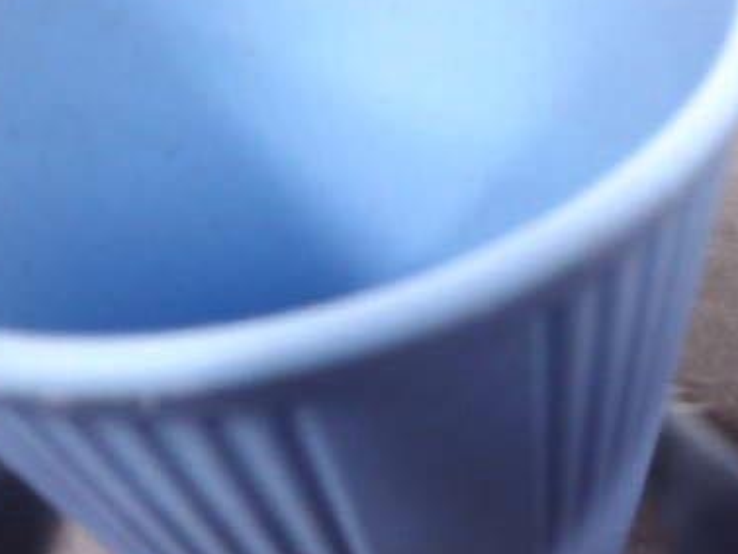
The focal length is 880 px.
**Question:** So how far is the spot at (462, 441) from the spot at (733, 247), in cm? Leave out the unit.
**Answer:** 14.2

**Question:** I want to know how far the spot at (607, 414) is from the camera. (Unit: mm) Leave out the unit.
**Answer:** 72

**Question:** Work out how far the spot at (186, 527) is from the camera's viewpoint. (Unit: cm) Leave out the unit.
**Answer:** 6.9

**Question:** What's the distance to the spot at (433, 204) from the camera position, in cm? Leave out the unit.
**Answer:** 12.8

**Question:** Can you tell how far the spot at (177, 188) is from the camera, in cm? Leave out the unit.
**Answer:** 11.9

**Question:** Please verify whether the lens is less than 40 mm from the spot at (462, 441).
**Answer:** no

